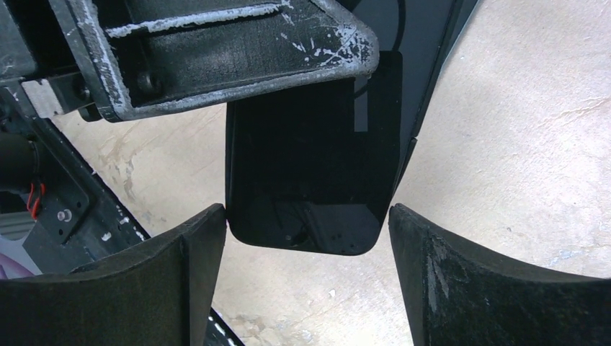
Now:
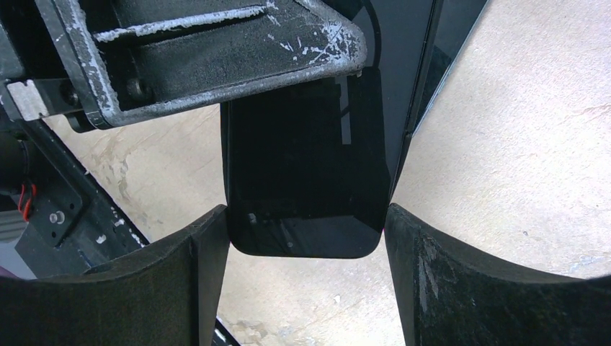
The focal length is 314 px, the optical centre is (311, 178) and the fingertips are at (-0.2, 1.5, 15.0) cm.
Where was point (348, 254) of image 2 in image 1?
[345, 250]
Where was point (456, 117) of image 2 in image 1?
[443, 120]
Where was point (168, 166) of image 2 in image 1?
[172, 167]
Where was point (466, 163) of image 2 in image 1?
[453, 163]
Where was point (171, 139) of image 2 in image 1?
[176, 141]
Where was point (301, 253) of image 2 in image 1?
[299, 247]
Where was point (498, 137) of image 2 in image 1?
[482, 139]
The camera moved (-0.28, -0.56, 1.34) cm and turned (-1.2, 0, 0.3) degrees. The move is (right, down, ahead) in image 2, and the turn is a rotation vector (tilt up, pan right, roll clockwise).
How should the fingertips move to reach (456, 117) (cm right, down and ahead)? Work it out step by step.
Same point in image 1: (443, 120)
Lens distortion: small
Corrected for the turn = (443, 120) rotated by (1.2, 0, -0.3) degrees = (443, 112)
Parallax in x = 443 − 456 = -13 px
Pixels from centre = 443 − 311 = 132 px
Depth = (focal length × move right − pixels from centre × move ahead) / parallax = (314 × (-0.28) − 132 × 1.34) / (-13) = (-87.92 − 176.88) / (-13) = -264.8 / (-13) = 20.4 cm
Right of the camera = (x − centre x) × depth / focal length = (456 − 311) × 20.4 / 314 = 9.4 cm
Down from the camera = (y − centre y) × depth / focal length = (117 − 178) × 20.4 / 314 = -4.0 cm
From the fingertips = (right, down, depth) − fingertips = (9.4, -4.0, 20.4) − (-0.2, 1.5, 15.0) = (9.6, -5.5, 5.4) cm
If I closed now, would that point be between the fingertips? no
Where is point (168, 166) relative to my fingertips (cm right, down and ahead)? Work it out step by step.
Same point in image 1: (172, 167)
Lens distortion: small
Corrected for the turn = (172, 167) rotated by (1.2, 0, -0.3) degrees = (172, 161)
Parallax in y = 161 − 166 = -5 px, too small to triangulate
Depth ≈ 28.4 cm
Right of the camera = (x − centre x) × depth / focal length = (168 − 311) × 28.4 / 314 = -12.9 cm
Down from the camera = (y − centre y) × depth / focal length = (166 − 178) × 28.4 / 314 = -1.1 cm
From the fingertips = (right, down, depth) − fingertips = (-12.9, -1.1, 28.4) − (-0.2, 1.5, 15.0) = (-12.7, -2.6, 13.4) cm
If I closed now, would that point be between the fingertips? no
